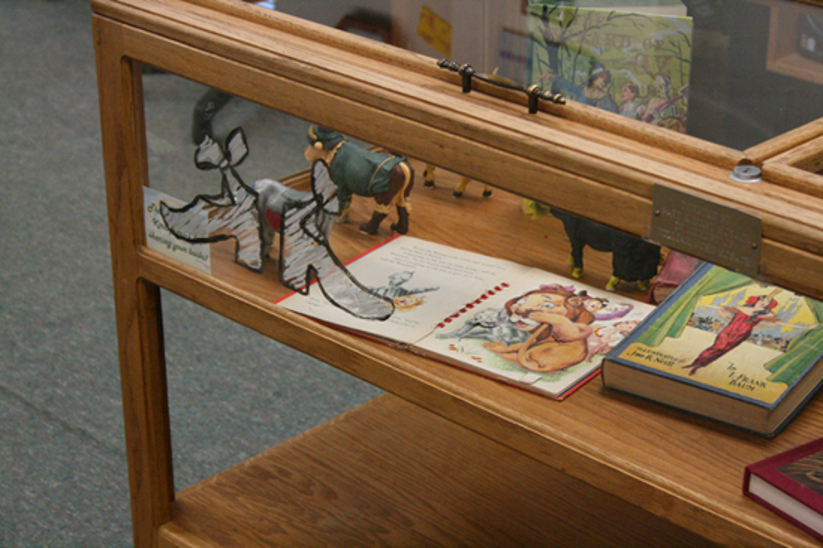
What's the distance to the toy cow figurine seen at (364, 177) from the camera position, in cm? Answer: about 152.3 cm
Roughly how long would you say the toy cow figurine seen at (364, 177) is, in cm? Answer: about 13.2 cm
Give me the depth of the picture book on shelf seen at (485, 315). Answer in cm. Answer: about 154.3 cm
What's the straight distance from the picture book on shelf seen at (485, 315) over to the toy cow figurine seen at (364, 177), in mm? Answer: about 190 mm
